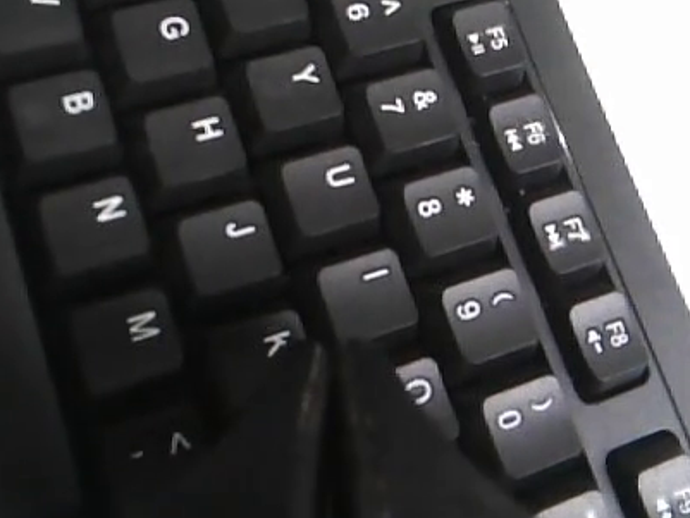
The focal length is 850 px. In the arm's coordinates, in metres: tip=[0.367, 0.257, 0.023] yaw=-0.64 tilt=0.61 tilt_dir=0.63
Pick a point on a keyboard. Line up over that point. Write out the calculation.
Keyboard: pixel (166, 88)
Where the gripper would land: (313, 442)
Offset right in the picture ≈ -0.026 m
Offset up in the picture ≈ 0.057 m
Picture right, in the arm's axes = (cos(yaw), sin(yaw)) = (cos(-0.64), sin(-0.64)) = (0.802, -0.597)
Picture up, in the arm's axes = (-sin(yaw), cos(yaw)) = (0.597, 0.802)
Move = offset right × picture right + offset up × picture up = -0.026 × (0.802, -0.597) + 0.057 × (0.597, 0.802) = (0.013, 0.061) m
Target = tip + move = (0.367, 0.257) + (0.013, 0.061) = (0.380, 0.318) m
Distance to move = √(0.013² + 0.061²) = 0.062 m
Already lined up (within 0.02 m)? 0.062 ≥ 0.02, so no
